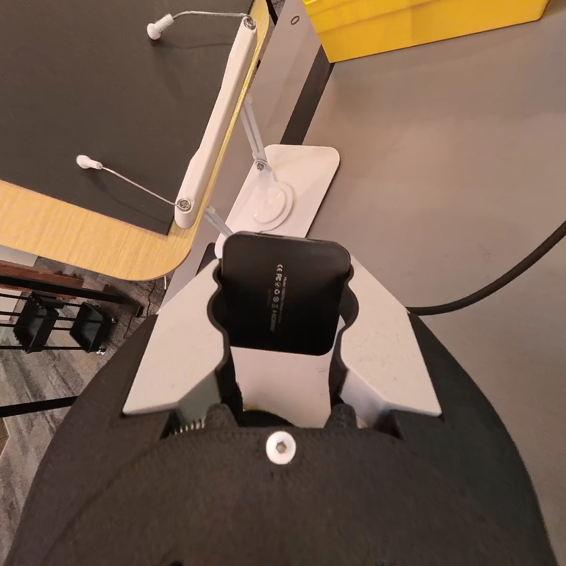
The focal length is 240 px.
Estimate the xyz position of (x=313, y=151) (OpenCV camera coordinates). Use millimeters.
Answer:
(49, -209, 376)

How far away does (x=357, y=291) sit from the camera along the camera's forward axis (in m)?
0.101

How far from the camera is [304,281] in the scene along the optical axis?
11.5cm

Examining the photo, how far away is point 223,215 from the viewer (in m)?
0.450

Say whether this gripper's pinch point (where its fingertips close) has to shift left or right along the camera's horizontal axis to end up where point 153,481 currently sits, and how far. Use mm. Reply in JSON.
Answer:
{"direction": "left", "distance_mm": 24}

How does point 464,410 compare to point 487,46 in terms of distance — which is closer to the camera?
point 464,410

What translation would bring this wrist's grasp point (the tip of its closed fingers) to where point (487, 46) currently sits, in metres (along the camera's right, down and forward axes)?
(0.250, -0.274, 0.139)

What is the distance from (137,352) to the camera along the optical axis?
7.5 centimetres

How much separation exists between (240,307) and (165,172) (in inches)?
6.88

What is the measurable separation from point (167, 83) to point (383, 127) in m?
0.273

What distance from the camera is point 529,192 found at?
0.781 feet

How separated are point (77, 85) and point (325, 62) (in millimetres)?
392

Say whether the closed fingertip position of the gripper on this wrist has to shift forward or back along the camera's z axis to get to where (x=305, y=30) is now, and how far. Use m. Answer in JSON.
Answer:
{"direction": "forward", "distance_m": 0.309}

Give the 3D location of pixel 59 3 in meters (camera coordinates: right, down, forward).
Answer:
(-0.193, -0.241, 0.205)

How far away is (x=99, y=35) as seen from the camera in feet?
0.692

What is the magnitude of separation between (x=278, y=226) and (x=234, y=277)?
0.894ft

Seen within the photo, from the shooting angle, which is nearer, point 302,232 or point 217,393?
point 217,393

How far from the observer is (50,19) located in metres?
0.203

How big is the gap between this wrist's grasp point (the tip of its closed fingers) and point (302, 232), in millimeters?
209

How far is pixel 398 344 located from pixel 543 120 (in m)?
0.344

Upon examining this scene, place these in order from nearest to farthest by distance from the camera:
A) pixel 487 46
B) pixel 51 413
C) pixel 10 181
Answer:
pixel 10 181
pixel 487 46
pixel 51 413

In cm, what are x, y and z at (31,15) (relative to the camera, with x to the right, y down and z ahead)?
(-21.2, -22.6, 20.0)

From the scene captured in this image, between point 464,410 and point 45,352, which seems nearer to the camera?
point 464,410

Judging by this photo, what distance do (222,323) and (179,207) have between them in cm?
13.2

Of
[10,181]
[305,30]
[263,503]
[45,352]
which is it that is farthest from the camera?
[45,352]

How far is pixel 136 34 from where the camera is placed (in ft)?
0.716

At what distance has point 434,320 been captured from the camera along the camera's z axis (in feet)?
0.824
